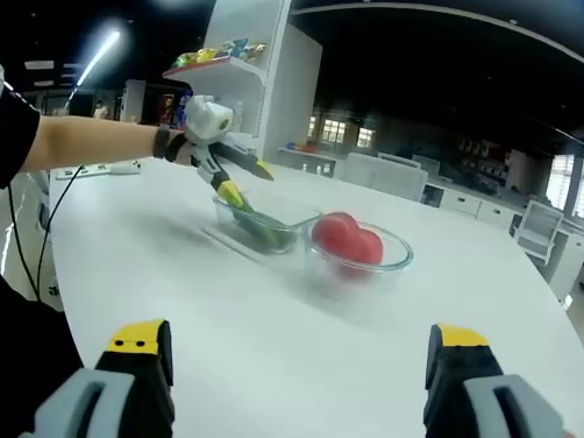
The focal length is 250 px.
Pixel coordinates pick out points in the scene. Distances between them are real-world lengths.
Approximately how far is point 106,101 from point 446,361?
23.841 ft

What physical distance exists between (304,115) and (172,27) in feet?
10.222

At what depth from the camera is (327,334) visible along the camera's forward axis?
24.6cm

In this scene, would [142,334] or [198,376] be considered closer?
[142,334]

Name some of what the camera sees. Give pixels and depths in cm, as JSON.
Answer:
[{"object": "container", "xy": [261, 228], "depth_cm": 39.2}, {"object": "bowl", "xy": [362, 253], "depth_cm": 33.7}]

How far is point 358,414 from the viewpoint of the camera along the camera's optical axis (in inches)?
5.96

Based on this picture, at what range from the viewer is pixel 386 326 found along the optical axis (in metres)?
0.265

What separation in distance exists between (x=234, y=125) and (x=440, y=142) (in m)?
3.309

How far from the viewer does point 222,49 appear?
0.997m

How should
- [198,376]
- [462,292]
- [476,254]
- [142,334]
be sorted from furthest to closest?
[476,254]
[462,292]
[198,376]
[142,334]

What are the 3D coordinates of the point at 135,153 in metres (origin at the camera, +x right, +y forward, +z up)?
(-0.289, 0.373, 0.117)

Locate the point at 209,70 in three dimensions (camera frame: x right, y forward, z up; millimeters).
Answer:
(-450, 1094, 793)

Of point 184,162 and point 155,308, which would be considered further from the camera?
point 184,162

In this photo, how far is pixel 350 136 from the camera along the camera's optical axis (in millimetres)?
3807

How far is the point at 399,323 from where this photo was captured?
0.271 metres

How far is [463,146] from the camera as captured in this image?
3019 mm

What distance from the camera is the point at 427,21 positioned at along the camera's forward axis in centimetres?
204.0

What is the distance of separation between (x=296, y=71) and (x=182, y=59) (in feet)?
7.653
